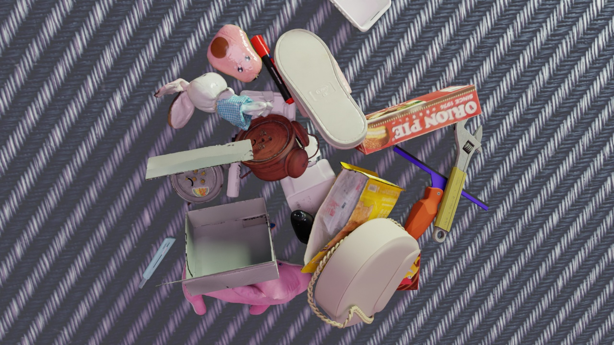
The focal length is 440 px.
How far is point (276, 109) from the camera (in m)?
0.852
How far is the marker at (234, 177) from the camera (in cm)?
88.2
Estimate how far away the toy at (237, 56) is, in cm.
83.5
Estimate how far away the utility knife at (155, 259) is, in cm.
90.3
